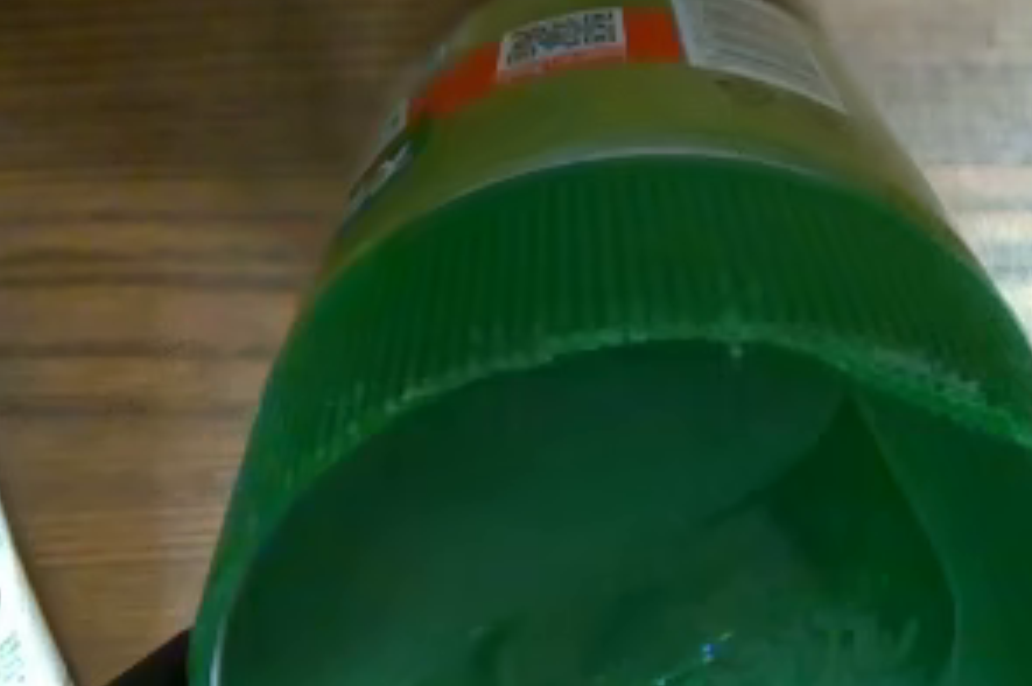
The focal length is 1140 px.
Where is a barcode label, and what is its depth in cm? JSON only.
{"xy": [585, 36], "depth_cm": 10.8}
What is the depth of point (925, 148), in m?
0.150
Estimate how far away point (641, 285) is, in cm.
6.7
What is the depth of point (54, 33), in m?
0.136
